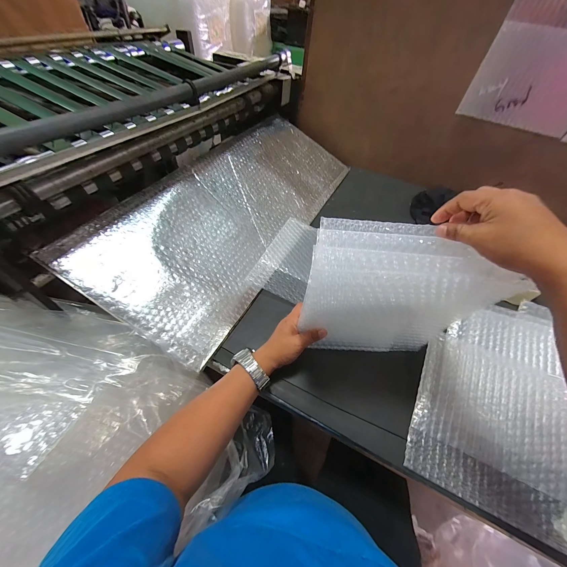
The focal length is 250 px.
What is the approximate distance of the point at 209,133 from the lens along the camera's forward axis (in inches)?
25.66

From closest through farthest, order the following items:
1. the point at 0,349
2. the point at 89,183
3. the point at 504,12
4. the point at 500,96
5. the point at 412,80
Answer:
the point at 0,349
the point at 89,183
the point at 504,12
the point at 500,96
the point at 412,80

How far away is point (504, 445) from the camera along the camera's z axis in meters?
0.361

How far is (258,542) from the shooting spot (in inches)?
9.43

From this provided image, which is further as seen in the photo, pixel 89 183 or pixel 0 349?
pixel 89 183

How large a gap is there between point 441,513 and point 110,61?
167.0 centimetres

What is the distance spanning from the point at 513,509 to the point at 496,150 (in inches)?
31.71

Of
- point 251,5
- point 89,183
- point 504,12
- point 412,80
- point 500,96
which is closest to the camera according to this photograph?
point 89,183

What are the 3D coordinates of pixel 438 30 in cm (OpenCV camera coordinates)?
(37.5, -61.1, 59.8)

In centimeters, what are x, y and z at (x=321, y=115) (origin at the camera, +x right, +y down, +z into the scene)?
(12.7, -55.9, 82.5)

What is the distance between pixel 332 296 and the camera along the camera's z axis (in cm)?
28.9

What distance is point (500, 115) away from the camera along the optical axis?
618mm

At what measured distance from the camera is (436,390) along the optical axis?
0.400 m

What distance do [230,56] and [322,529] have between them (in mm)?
1225

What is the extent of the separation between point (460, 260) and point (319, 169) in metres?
0.631

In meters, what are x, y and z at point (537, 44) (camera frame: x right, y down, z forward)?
(0.543, -0.509, 0.528)

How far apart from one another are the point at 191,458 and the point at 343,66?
0.986m

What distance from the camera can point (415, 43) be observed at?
632 mm

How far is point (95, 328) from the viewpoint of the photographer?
39.1 centimetres

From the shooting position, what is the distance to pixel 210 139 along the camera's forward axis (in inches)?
25.90

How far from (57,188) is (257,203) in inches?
15.00

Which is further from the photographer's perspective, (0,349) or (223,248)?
(223,248)

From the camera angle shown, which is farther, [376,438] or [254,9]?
[254,9]
